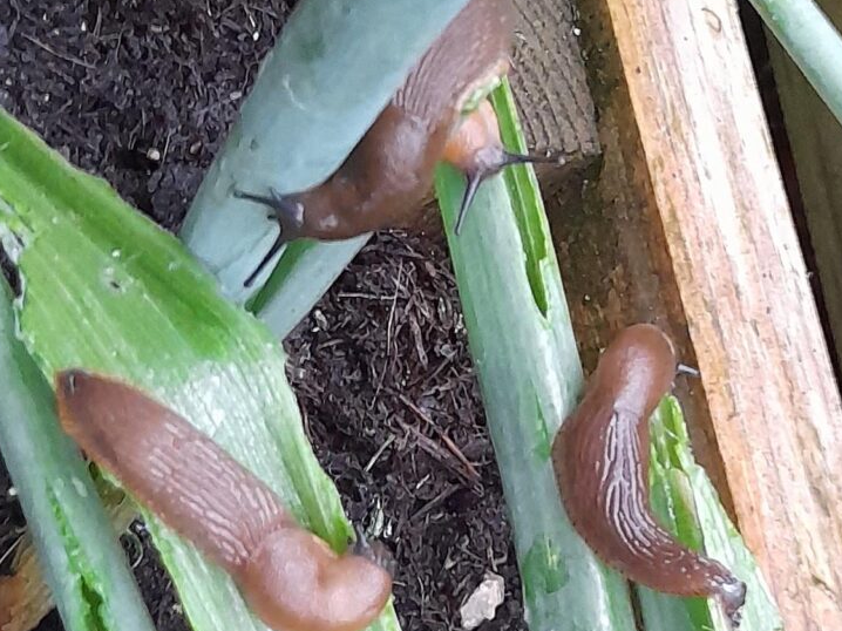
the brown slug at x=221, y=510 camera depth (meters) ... 0.24
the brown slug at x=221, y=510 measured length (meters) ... 0.06
